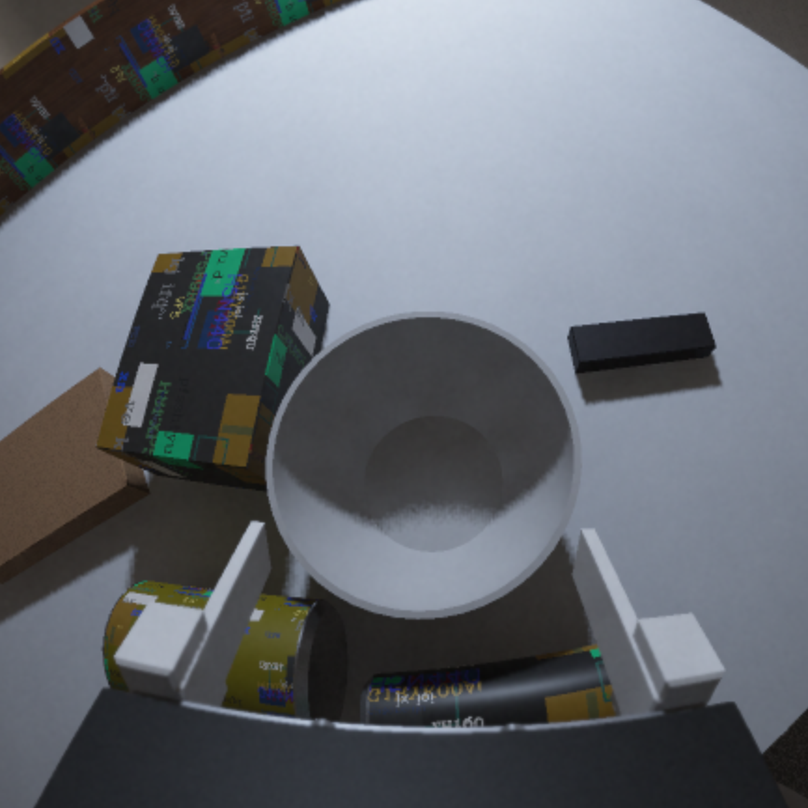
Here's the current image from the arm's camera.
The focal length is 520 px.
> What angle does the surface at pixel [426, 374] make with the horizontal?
58°
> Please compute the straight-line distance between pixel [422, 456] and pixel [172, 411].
5.4 in
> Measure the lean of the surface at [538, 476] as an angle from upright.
32°
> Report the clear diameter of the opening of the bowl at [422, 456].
5.3 in
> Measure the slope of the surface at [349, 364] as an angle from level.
75°
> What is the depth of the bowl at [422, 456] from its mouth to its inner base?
2.4 in
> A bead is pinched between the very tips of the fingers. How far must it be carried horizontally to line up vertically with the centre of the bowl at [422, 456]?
1.9 in
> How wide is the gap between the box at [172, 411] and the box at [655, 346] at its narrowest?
6.0 in
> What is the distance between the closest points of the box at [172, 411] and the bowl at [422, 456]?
0.3 in
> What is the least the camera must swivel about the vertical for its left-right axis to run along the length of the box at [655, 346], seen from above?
4°
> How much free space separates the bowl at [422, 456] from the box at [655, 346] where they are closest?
1.8 in
